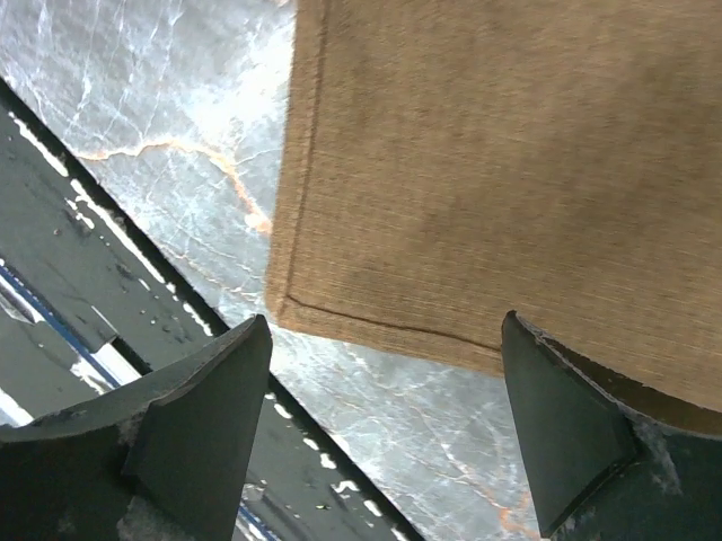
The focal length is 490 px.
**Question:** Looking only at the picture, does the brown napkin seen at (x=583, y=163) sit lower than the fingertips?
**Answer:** no

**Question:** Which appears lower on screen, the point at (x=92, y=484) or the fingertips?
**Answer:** the point at (x=92, y=484)

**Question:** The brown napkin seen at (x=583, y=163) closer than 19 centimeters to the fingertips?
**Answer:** yes

